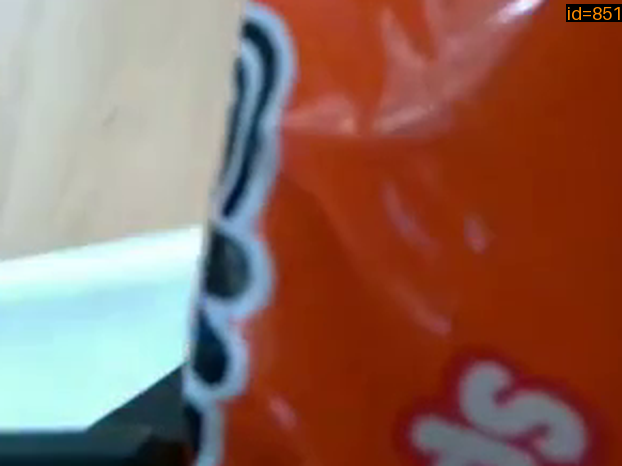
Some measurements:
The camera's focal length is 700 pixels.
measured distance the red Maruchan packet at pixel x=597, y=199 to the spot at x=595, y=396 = 15 millimeters.
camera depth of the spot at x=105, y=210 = 355 millimeters.
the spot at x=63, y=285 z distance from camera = 323 millimeters.
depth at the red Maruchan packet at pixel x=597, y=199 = 48 millimeters.
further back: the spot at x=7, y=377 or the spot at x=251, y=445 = The spot at x=7, y=377.
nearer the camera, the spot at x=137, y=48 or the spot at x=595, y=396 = The spot at x=595, y=396.
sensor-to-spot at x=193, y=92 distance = 363 millimeters.
